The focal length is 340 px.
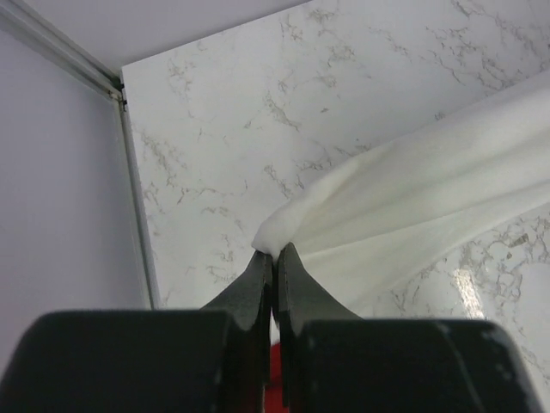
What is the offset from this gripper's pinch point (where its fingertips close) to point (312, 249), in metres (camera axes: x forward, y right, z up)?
(0.063, 0.022, -0.008)

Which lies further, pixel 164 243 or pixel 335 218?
pixel 164 243

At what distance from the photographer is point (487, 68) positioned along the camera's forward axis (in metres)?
0.436

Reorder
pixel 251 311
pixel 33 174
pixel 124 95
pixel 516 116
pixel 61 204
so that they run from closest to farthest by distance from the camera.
pixel 251 311, pixel 516 116, pixel 33 174, pixel 61 204, pixel 124 95

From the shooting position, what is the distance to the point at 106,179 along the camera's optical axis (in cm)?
51.3

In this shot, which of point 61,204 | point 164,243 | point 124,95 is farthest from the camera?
point 124,95

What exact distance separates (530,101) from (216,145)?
378 millimetres

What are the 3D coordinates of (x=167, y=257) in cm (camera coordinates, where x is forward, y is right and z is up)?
(47.6, -16.0, -7.0)

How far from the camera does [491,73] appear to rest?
434mm

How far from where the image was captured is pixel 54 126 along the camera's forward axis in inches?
17.04

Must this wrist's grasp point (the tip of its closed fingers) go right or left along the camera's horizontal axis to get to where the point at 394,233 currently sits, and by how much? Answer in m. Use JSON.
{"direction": "right", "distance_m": 0.076}

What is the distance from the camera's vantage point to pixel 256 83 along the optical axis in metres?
0.489

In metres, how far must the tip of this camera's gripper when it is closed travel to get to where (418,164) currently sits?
0.108

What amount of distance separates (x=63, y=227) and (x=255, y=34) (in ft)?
1.227

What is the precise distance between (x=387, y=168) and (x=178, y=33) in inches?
17.37

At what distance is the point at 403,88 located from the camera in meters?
0.451

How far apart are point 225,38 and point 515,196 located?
0.450 metres

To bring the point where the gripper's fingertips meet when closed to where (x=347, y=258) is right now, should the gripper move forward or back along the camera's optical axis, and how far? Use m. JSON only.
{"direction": "forward", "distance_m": 0.071}

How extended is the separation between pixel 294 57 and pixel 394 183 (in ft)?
1.146

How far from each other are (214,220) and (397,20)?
0.379 metres

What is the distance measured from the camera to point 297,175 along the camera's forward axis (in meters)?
0.461

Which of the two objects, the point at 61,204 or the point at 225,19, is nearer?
the point at 61,204

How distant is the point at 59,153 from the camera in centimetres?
43.0

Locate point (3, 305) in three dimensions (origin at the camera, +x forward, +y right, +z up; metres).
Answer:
(0.314, -0.260, -0.091)

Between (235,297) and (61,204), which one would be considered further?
(61,204)

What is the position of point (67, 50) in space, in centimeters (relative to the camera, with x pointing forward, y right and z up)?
(46.1, -29.4, 21.8)

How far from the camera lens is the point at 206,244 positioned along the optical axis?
0.469 metres
